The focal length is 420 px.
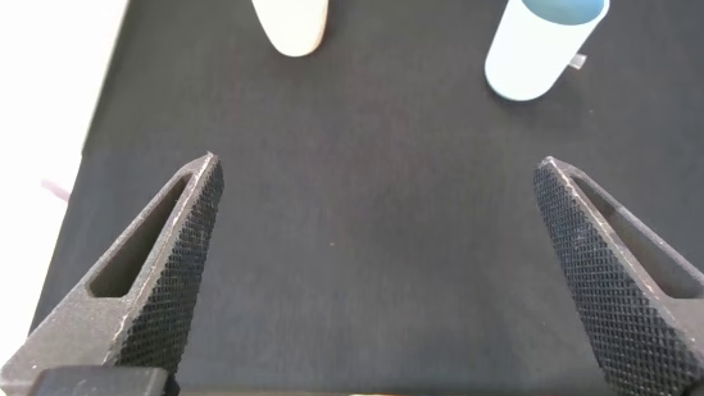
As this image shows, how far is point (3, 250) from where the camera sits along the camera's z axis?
34.4 cm

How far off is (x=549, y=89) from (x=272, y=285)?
1.051ft

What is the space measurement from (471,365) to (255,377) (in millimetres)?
157

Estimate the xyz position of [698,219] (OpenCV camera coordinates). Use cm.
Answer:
(28.7, 1.8, 34.9)

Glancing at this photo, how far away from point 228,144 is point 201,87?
3.03 inches

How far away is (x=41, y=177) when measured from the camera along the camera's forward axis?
365mm

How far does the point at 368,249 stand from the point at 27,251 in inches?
11.76

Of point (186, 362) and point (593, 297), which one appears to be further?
point (186, 362)

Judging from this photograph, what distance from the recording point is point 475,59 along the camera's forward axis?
1.395 ft

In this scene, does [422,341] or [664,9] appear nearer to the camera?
[422,341]

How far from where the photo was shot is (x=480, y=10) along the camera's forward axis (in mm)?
454

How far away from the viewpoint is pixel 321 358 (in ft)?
1.007

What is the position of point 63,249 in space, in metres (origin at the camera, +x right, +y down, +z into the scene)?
(-0.244, 0.043, 0.340)

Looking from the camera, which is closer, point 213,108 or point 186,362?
point 186,362

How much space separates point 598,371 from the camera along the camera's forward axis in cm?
30.5

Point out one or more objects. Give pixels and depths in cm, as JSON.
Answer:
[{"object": "cream cup", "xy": [286, 8], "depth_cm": 36.3}, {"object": "teal-green cup", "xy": [541, 32], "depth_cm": 31.6}]

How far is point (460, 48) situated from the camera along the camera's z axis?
43.2 centimetres

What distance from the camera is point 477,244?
13.49 inches
